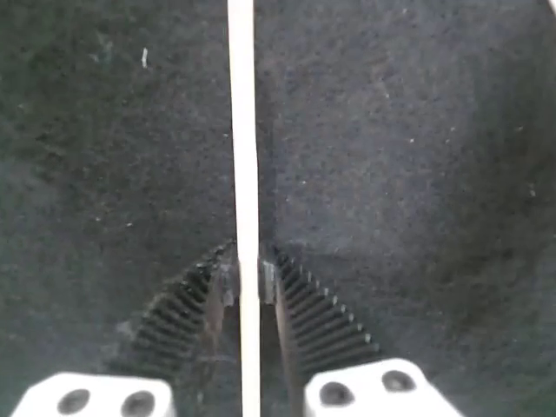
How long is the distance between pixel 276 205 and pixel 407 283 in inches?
1.94

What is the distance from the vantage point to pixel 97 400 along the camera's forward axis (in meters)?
0.072

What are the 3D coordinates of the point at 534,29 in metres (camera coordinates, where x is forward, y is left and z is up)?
(0.099, -0.066, 0.044)

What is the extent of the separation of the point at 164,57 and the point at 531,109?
9.8 cm

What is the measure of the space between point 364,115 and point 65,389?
0.092 meters

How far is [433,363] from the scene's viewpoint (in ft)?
0.452

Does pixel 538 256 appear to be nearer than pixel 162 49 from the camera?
No

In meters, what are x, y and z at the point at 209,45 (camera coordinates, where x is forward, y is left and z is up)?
(0.100, 0.016, 0.040)

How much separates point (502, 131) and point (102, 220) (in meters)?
0.116

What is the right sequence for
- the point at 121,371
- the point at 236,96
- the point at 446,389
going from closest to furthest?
the point at 121,371 → the point at 236,96 → the point at 446,389

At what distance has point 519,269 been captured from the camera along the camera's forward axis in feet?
0.408

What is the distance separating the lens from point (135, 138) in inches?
4.26

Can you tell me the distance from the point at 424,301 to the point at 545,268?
0.127 ft

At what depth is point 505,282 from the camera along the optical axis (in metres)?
0.126

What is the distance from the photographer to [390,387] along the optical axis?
77mm

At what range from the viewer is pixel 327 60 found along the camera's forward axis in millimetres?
102

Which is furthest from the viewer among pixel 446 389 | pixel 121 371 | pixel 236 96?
pixel 446 389

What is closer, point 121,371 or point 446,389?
point 121,371

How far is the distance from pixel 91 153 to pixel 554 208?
135 millimetres

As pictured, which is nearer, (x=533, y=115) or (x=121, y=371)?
(x=121, y=371)

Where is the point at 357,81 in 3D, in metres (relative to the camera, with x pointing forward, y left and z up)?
(0.103, -0.022, 0.032)

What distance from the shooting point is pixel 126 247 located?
0.119 meters

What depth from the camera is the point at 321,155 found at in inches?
4.33
